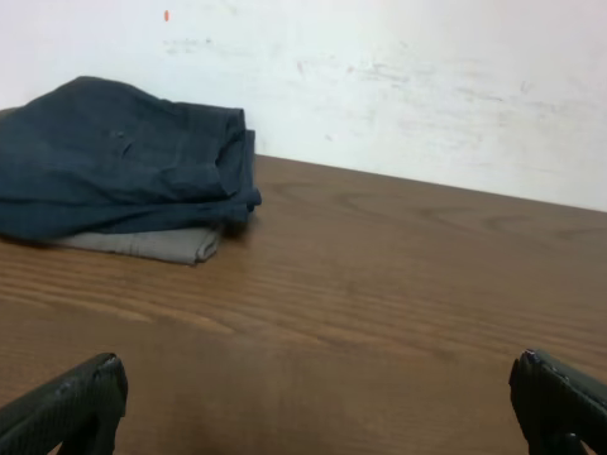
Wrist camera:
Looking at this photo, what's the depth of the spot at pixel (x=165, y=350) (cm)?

29.8 centimeters or so.

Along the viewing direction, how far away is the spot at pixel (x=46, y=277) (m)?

0.345 meters, roughly.

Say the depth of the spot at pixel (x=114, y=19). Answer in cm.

Its depth is about 51.9 centimeters.

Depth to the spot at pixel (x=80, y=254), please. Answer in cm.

Roughly 37.5 centimeters.

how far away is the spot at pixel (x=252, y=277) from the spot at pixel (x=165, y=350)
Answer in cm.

Best guess: 10.5 centimeters.

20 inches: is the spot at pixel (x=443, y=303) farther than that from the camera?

No.

